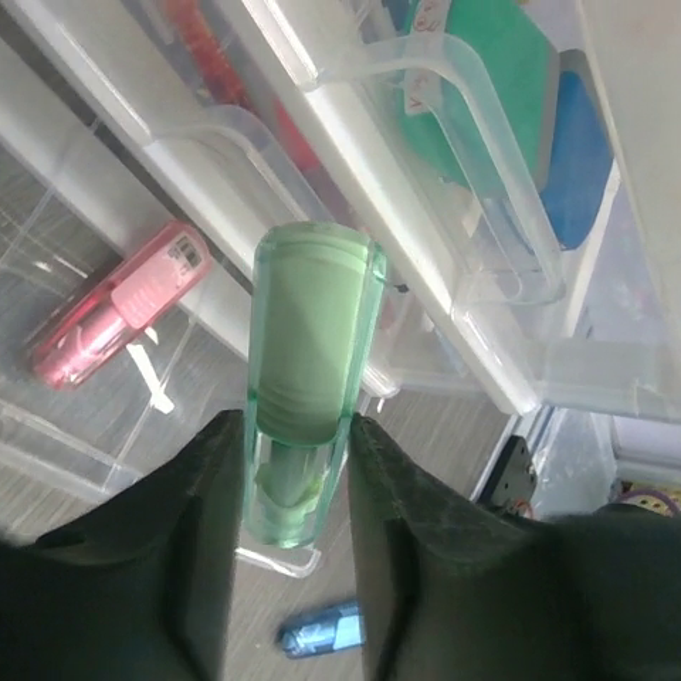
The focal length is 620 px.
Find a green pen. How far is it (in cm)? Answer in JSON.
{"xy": [321, 263], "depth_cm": 12.1}
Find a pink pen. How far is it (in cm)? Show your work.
Pixel: (124, 304)
Edges: (100, 283), (141, 333)
Apparent size = sqrt((141 - 100)^2 + (333 - 283)^2) = 65 px
True size: about 2.4 cm
Distance from the camera = focal length * true size / apparent size = 620 * 2.4 / 65 = 22.9 cm
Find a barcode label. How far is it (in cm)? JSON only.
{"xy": [183, 251], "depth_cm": 25.1}
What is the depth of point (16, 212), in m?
0.223
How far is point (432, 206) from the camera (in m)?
0.171
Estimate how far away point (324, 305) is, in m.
0.124
